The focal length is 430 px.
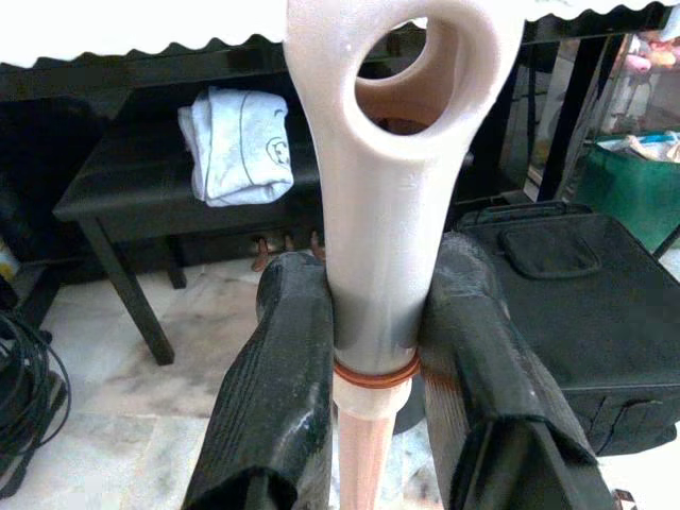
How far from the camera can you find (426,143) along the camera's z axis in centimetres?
6.1

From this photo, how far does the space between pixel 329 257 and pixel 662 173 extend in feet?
4.11

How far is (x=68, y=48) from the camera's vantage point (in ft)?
1.89

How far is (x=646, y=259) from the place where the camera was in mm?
821

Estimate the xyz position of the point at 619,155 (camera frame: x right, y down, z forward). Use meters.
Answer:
(0.708, -0.246, 1.087)

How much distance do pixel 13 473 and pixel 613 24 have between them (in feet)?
4.19

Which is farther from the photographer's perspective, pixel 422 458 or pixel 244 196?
pixel 422 458

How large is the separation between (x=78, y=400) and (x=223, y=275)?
1.441 feet

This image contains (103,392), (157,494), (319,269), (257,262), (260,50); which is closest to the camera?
(319,269)

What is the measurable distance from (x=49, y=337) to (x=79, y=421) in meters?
0.27

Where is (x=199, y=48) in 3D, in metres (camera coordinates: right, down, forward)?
(-0.206, -0.289, 0.604)

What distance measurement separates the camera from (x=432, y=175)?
2.50 inches

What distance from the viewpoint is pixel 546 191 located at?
1046mm

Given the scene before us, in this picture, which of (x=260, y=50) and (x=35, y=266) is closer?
(x=260, y=50)

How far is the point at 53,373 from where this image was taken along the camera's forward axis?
0.86m

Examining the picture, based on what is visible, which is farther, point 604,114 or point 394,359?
point 604,114

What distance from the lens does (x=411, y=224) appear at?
69 mm

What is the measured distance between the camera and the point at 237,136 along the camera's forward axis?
676 mm

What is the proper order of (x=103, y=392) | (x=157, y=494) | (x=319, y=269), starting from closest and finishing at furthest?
(x=319, y=269) → (x=157, y=494) → (x=103, y=392)

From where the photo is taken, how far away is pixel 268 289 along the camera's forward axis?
0.09 metres

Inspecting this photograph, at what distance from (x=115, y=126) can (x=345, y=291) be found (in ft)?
3.11

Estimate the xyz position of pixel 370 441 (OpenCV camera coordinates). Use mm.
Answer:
(8, 58, 129)

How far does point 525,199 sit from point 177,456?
1.04 m
